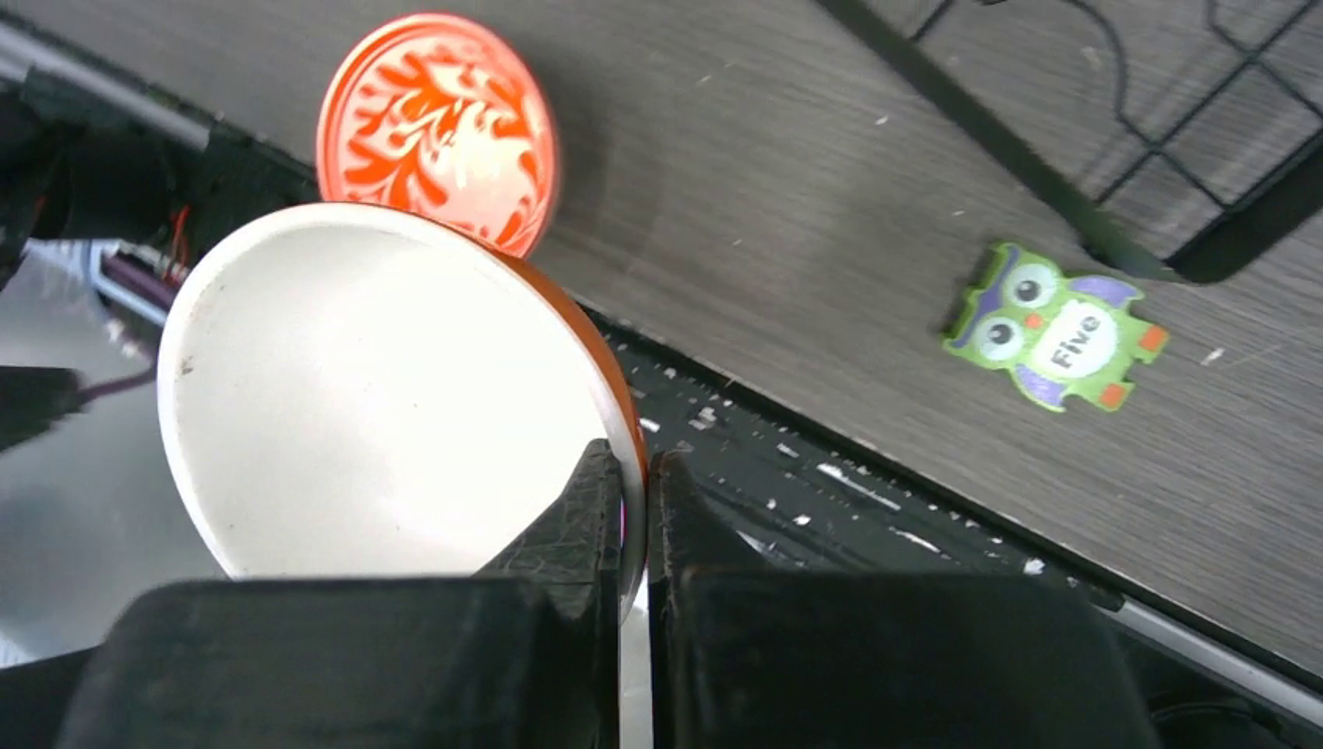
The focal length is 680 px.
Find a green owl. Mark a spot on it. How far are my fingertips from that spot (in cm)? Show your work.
Where the fingertips would meet: pixel (639, 465), depth ≈ 14.9 cm
Green owl: pixel (1049, 328), depth ≈ 26.0 cm
Forward = object depth - fingertip depth = 26.0 - 14.9 = 11.1 cm
Right of the fingertips ≈ 15.6 cm
Down from the fingertips ≈ -3.9 cm
Straight-line distance = sqrt(forward^2 + right^2 + down^2) = sqrt(11.1^2 + 15.6^2 + (-3.9)^2) = 19.5 cm
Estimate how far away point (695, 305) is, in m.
0.319
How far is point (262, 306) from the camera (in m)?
0.152
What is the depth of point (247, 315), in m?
0.152
